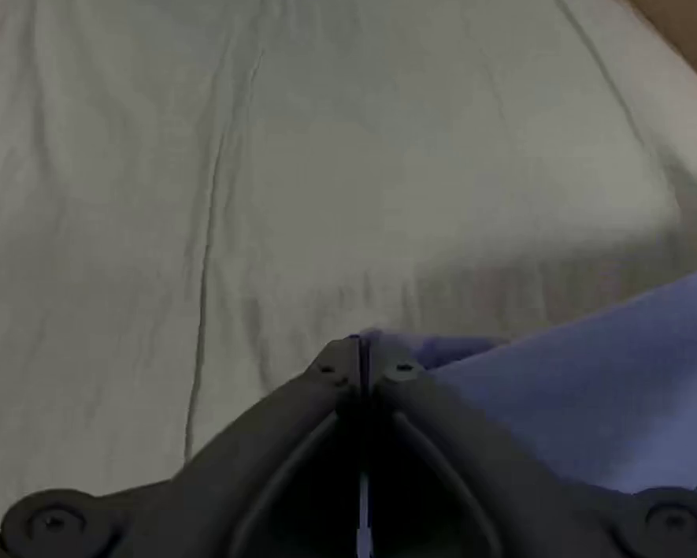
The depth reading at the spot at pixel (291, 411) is 9 centimetres.
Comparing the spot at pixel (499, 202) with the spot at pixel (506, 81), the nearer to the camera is the spot at pixel (499, 202).
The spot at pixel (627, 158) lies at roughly 46 centimetres from the camera.
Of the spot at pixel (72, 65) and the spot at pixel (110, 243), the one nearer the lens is the spot at pixel (110, 243).
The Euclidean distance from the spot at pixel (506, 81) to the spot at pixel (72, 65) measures 50 centimetres.
